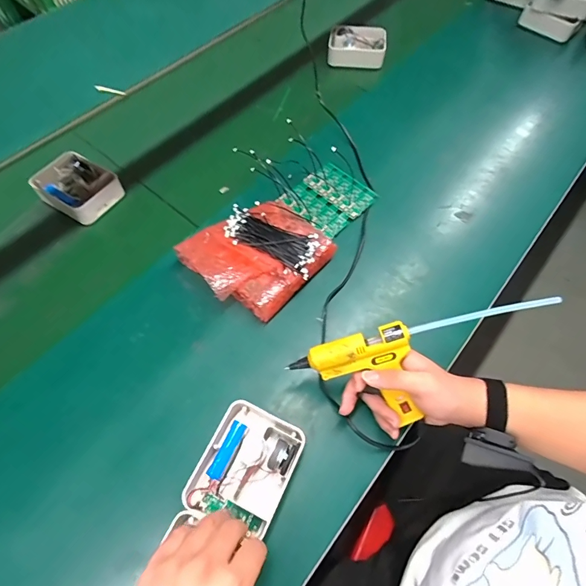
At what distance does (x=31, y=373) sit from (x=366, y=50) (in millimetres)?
897

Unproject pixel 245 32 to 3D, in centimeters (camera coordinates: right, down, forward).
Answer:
(-10.6, -58.9, 85.8)

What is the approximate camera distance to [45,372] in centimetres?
55.7

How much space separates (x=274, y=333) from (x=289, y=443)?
157mm

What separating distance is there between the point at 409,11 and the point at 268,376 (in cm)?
131.9

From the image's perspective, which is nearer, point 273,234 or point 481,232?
point 273,234

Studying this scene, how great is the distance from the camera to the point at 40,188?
64.9cm

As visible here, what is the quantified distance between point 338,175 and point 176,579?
0.62m

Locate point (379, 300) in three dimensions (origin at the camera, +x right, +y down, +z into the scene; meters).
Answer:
(0.132, 0.012, 0.573)

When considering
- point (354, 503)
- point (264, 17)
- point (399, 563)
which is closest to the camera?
point (354, 503)

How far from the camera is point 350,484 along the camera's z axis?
446mm

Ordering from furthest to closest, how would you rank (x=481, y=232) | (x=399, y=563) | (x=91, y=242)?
(x=481, y=232) > (x=91, y=242) > (x=399, y=563)

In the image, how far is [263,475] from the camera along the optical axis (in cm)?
43.5

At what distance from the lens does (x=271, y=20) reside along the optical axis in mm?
839

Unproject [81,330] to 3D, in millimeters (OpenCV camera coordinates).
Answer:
(-331, 59, 589)

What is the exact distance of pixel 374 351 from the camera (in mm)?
434

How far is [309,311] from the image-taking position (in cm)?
57.8

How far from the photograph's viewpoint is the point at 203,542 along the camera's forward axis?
12.86 inches

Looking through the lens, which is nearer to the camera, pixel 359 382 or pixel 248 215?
pixel 359 382

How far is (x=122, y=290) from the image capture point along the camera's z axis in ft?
2.01

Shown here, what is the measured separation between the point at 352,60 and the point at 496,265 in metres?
0.56

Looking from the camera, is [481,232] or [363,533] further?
[481,232]

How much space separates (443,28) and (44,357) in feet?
4.57
